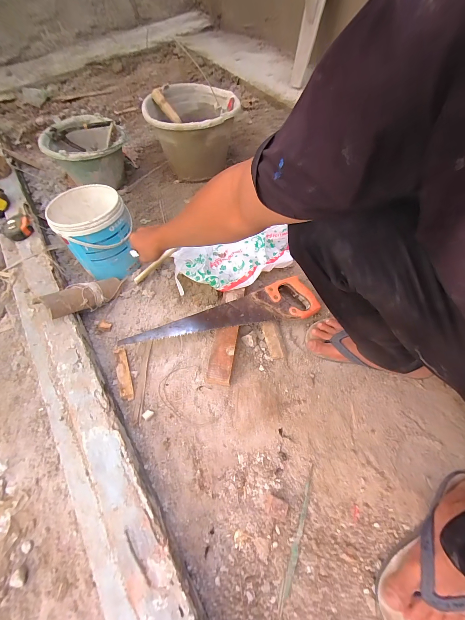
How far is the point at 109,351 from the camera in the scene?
24.20 inches

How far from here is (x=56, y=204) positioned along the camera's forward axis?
0.65 metres

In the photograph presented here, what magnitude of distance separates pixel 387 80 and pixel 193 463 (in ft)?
1.82

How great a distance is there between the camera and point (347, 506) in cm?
45.8

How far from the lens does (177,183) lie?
91.2cm

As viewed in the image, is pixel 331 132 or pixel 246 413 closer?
pixel 331 132

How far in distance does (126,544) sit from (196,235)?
1.581ft

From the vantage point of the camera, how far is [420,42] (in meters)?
0.12

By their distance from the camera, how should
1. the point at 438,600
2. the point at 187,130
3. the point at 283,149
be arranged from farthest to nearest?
1. the point at 187,130
2. the point at 438,600
3. the point at 283,149

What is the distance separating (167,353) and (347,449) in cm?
42.3

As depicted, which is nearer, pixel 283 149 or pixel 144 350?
pixel 283 149

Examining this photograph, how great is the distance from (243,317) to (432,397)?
42.4 cm

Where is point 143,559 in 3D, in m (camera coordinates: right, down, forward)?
(-0.131, 0.368, 0.376)

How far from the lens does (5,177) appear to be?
839 mm

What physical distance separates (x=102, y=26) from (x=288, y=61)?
4.804 feet

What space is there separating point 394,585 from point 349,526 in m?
0.08

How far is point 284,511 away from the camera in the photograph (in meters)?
0.44

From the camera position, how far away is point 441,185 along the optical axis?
157 millimetres

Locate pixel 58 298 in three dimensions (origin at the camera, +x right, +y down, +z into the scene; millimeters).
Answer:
(-382, -25, 562)

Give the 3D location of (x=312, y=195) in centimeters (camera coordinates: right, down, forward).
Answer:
(6.7, -9.6, 21.4)

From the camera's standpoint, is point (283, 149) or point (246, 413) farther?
point (246, 413)

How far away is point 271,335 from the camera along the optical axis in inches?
23.57

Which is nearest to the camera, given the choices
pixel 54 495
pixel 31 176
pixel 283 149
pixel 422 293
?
pixel 283 149
